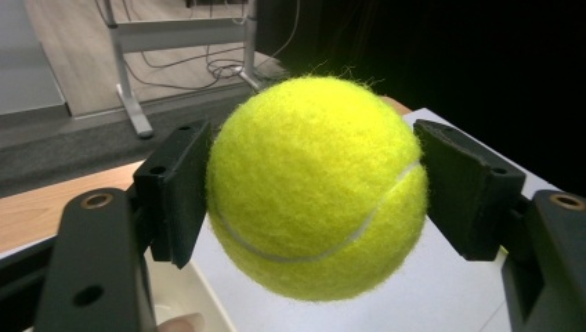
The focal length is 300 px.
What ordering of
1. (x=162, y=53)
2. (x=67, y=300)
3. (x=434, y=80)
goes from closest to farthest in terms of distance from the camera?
(x=67, y=300), (x=434, y=80), (x=162, y=53)

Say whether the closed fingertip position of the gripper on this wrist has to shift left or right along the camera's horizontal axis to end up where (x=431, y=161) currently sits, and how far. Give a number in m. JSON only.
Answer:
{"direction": "right", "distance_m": 0.041}

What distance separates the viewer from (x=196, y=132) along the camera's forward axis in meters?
0.099

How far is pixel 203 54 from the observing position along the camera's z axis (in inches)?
90.32

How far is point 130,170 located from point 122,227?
389 millimetres

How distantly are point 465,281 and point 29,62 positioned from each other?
69.01 inches

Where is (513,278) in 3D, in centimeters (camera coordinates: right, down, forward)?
(5.4, 2.7, 7.2)

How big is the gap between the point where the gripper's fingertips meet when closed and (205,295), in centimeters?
13.3

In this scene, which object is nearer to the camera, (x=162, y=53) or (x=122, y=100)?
(x=122, y=100)

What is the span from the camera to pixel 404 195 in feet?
0.272

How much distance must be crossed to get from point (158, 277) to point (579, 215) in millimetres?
259

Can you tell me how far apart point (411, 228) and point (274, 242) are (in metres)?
0.039

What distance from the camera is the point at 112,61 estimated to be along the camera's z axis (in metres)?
1.984

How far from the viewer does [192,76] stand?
6.559 feet

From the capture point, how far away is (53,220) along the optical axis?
33.1 centimetres

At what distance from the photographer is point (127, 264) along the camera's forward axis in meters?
0.056

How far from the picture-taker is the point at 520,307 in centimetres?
6.8

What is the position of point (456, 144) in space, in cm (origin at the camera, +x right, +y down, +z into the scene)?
(4.8, -0.6, 8.8)

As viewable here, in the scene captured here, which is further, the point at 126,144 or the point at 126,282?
the point at 126,144

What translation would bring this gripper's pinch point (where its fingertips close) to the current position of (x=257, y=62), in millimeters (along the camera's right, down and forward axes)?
(-270, -777, 2164)

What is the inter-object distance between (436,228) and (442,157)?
0.326 meters

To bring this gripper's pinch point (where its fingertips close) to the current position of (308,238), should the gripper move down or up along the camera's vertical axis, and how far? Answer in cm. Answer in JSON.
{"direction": "down", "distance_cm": 2.3}

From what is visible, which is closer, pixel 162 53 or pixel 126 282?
pixel 126 282

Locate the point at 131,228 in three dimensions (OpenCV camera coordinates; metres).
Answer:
(-0.035, 0.014, 0.065)

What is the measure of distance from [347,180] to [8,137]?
178.1cm

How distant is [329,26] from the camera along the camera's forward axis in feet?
5.357

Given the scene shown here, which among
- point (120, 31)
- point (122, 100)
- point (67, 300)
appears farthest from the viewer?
point (122, 100)
